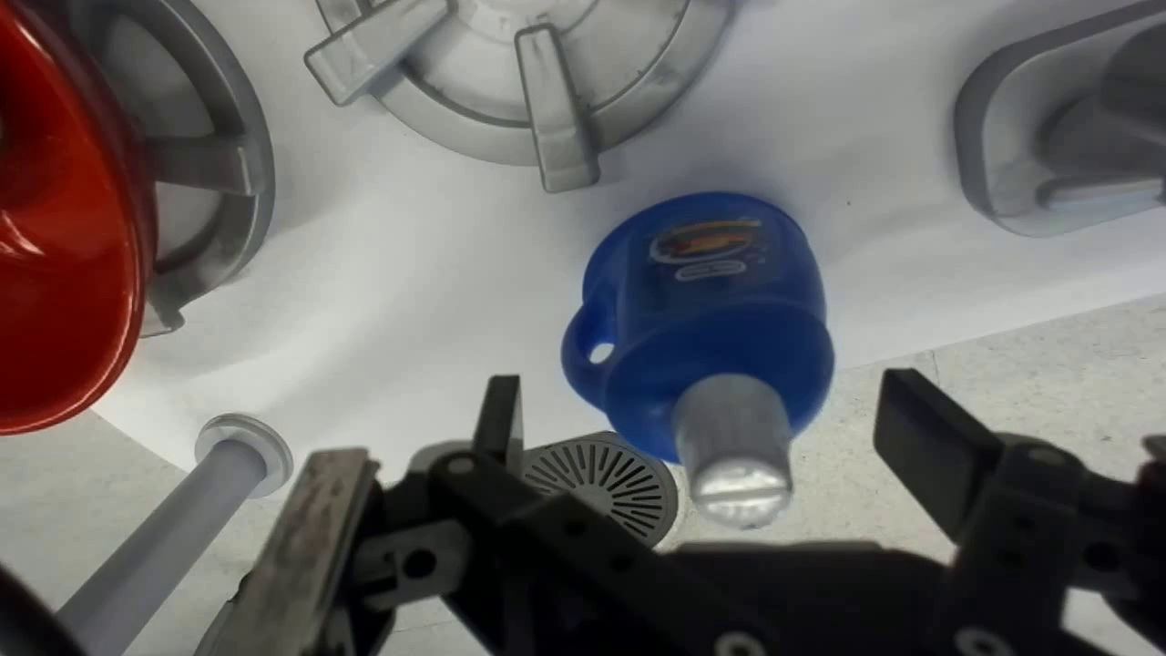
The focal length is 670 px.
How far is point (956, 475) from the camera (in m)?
0.13
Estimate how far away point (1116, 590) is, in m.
0.11
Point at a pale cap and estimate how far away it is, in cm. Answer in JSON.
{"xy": [736, 451], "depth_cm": 12.2}
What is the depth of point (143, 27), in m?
0.21
